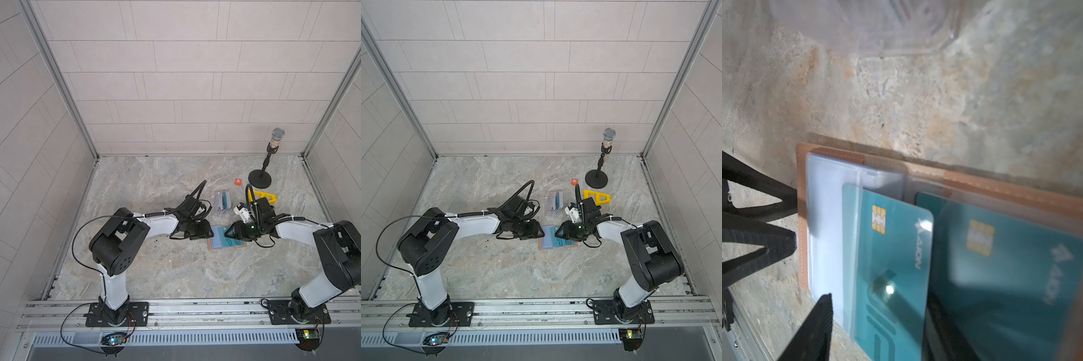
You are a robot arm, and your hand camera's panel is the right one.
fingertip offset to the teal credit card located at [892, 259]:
Right by 8 mm, up by 15 mm and forward by 11 mm.
